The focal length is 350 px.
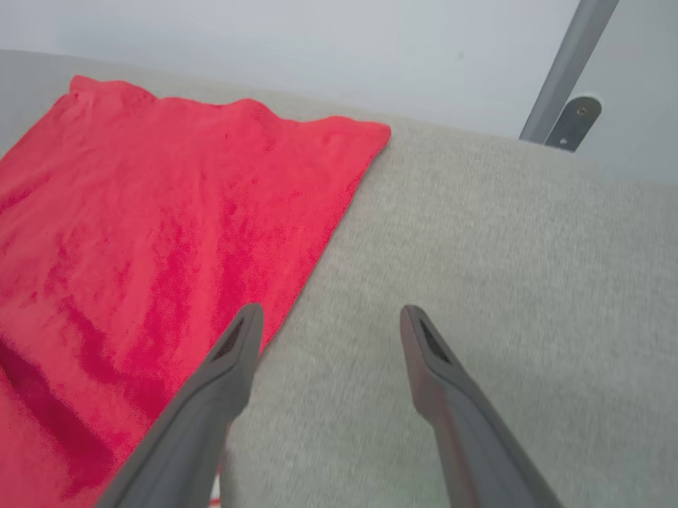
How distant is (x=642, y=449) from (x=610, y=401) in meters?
0.03

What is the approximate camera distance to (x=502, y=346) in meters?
0.24

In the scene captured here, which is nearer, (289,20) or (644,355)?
(644,355)

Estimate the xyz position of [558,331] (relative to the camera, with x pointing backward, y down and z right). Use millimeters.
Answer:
(-244, 54, 152)

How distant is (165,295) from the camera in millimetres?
246

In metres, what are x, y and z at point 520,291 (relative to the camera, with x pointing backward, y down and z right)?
(-0.257, 0.028, 0.131)

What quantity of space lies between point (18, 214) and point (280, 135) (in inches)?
9.57

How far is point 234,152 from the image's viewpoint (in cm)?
32.1

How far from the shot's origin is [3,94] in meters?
0.39

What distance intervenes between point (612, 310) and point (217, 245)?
296mm

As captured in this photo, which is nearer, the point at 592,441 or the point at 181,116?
the point at 592,441

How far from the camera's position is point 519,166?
0.32 metres

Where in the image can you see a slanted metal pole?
(564, 63)

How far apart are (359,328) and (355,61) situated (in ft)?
1.24

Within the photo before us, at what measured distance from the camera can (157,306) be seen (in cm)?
24.2

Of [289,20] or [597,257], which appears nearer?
[597,257]

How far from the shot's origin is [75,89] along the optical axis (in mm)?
382

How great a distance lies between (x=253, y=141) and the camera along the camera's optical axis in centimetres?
32.9
